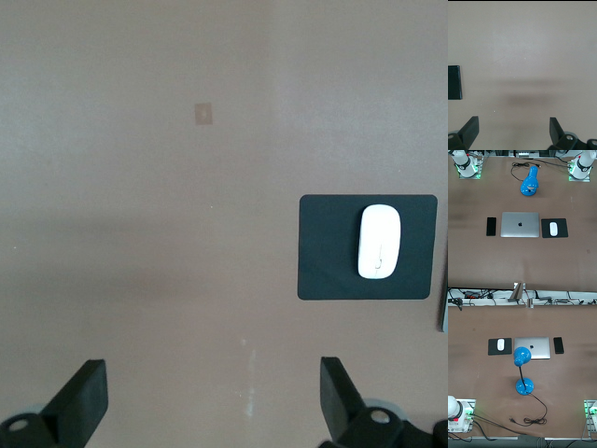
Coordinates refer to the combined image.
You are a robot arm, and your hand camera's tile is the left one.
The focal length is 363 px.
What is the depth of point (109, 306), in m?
0.557
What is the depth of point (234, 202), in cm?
53.6
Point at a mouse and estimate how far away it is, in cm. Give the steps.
Pixel: (379, 242)
Opposite edges: (376, 278), (382, 205)
Size in pixels = sqrt((382 - 376)**2 + (278 - 205)**2) = 73 px
Real size ~ 11.2 cm
Depth = focal length * real size / size in pixels = 363 * 11.2 / 73 = 55.7 cm
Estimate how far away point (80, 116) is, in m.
0.512
